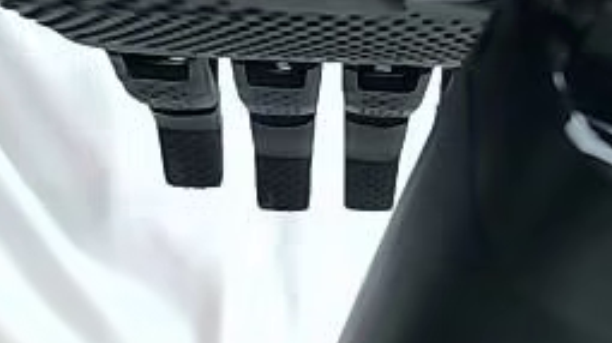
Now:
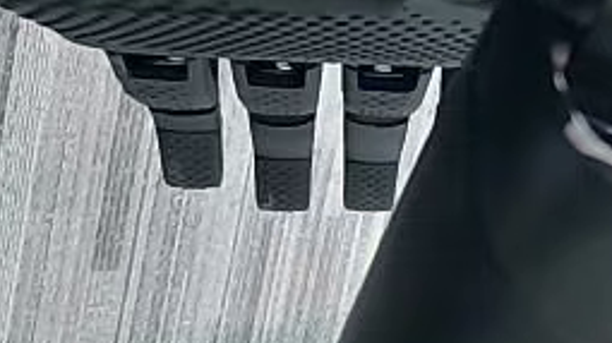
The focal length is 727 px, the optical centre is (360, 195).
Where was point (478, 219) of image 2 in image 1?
on the gripper
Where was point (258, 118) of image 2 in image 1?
on the gripper
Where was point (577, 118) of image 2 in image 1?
on the gripper
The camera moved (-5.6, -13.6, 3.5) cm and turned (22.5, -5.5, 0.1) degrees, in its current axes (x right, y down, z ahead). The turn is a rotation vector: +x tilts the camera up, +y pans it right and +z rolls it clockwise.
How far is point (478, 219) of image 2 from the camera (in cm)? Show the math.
Match in image 1: it moves with the camera, so can't triangulate
Estimated depth ≈ 6.1 cm
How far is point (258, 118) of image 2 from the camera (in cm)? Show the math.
Match in image 1: it moves with the camera, so can't triangulate
Estimated depth ≈ 16.8 cm
